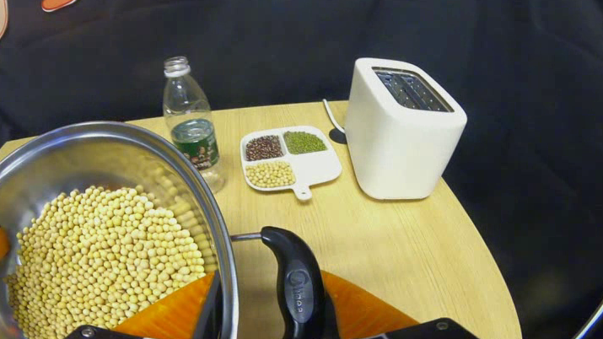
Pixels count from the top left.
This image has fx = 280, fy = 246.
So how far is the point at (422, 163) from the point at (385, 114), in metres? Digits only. 0.094
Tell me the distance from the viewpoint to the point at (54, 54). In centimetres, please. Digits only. 43.8
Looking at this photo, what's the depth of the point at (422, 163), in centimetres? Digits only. 34.9
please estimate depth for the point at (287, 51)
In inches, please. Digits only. 23.8
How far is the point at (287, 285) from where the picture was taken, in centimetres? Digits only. 11.5
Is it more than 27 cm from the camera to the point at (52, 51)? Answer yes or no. Yes.
